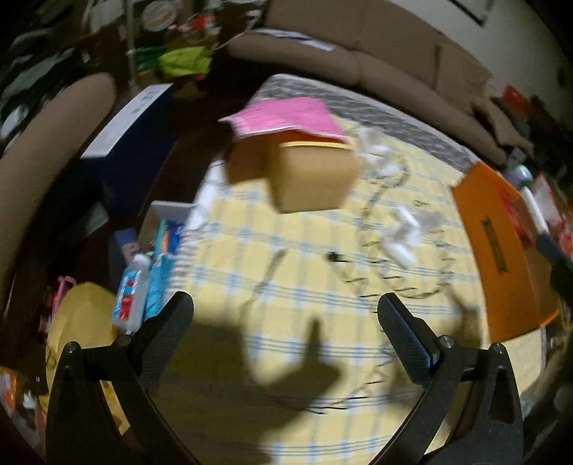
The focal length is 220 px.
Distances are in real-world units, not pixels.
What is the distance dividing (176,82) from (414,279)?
131.6cm

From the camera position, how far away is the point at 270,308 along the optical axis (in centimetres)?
17.5

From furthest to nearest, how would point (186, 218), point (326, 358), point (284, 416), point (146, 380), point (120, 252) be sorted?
point (186, 218) > point (120, 252) > point (326, 358) > point (284, 416) > point (146, 380)

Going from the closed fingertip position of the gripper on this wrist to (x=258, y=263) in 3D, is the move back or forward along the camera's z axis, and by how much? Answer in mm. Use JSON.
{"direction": "forward", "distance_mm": 63}

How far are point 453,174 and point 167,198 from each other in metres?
0.836

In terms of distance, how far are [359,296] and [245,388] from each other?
13.0 centimetres

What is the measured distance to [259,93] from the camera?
0.369 m

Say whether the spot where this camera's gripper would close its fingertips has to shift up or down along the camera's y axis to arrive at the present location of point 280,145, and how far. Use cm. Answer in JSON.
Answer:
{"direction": "up", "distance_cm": 11.4}

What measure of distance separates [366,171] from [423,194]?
0.106 m

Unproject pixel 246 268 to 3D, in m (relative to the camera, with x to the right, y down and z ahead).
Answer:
(-0.033, 0.031, 0.188)

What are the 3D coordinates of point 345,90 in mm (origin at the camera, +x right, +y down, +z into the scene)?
(155, -360, 468)

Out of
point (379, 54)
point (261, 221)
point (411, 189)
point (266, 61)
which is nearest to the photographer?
point (261, 221)

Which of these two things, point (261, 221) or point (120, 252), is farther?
point (120, 252)

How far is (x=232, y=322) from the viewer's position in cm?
16.3

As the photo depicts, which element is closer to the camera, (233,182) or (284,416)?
(284,416)

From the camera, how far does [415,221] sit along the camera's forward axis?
0.780 feet

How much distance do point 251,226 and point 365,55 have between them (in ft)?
4.508

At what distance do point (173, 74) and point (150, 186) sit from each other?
67.0 centimetres

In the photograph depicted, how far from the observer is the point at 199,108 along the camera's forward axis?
0.991m

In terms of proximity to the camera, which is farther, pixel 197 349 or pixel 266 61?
pixel 266 61

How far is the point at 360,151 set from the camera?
1.046ft

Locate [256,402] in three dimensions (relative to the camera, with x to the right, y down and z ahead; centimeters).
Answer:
(-2.1, 13.1, 13.2)

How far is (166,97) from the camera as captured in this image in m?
0.593

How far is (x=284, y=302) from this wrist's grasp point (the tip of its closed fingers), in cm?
5.5

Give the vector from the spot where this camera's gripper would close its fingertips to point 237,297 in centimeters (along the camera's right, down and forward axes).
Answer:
(-3.8, 1.8, 4.3)

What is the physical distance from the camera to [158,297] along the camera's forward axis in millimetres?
397

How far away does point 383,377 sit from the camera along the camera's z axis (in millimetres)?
157
